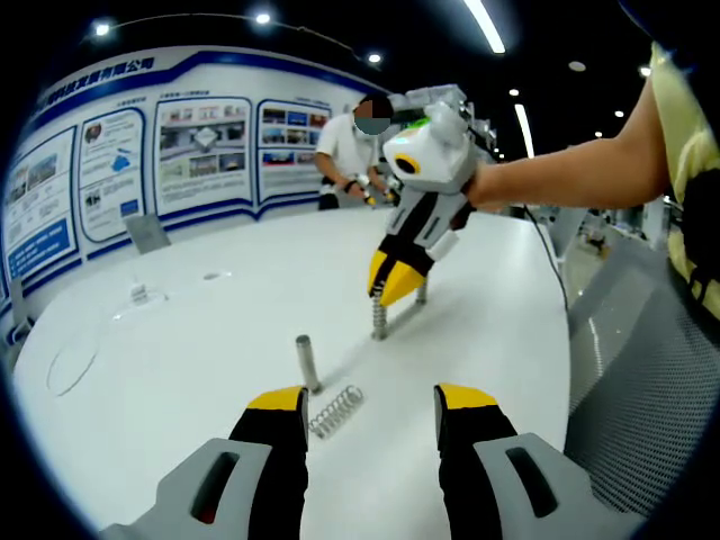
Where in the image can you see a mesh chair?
[641, 372]

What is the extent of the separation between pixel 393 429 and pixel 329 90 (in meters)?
3.10

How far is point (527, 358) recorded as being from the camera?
21.3 centimetres

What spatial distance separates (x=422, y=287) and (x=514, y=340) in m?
0.15

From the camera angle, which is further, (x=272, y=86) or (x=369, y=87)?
(x=369, y=87)

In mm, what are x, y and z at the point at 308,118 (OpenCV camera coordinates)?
(-630, -1728, 2144)

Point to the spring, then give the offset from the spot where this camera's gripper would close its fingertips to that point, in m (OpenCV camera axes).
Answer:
(335, 411), offset (-0.027, 0.047, 0.049)

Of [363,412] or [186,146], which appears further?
[186,146]

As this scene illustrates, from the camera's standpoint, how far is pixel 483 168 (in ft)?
0.71

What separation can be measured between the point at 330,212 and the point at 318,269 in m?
0.87

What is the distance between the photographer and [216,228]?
5.999 ft

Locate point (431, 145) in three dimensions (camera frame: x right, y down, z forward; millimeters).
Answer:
(56, -113, 178)

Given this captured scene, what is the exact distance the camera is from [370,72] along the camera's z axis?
2473 millimetres

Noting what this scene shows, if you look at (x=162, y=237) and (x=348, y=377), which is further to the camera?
(x=162, y=237)

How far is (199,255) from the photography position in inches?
22.41

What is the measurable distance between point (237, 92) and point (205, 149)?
0.63 meters

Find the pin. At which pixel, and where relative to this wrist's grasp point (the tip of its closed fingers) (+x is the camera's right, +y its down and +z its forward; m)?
(304,361), offset (-0.051, 0.007, 0.056)

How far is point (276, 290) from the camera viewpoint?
37.5 cm

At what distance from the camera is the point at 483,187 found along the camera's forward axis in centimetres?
21.2

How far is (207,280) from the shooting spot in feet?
1.35
